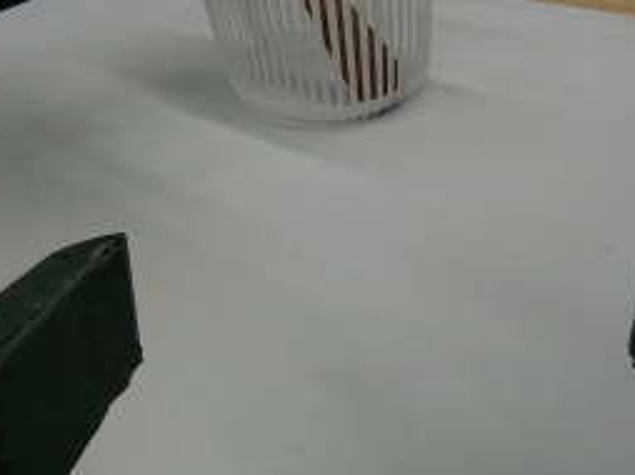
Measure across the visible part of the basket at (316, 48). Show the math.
Physical span ≈ 11.8 cm
Opposite edges: (211, 21), (431, 21)
Apparent span = 431 − 211 = 220 px
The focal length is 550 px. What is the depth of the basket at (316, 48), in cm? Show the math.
Distance = focal length × physical span ÷ apparent span = 550 × 11.8 ÷ 220 = 29.5 cm
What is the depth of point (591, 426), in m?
0.16
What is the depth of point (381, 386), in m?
0.18
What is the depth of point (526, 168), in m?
0.25
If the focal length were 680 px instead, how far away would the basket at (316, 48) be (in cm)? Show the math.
Distance = focal length × physical span ÷ apparent span = 680 × 11.8 ÷ 220 = 36.5 cm
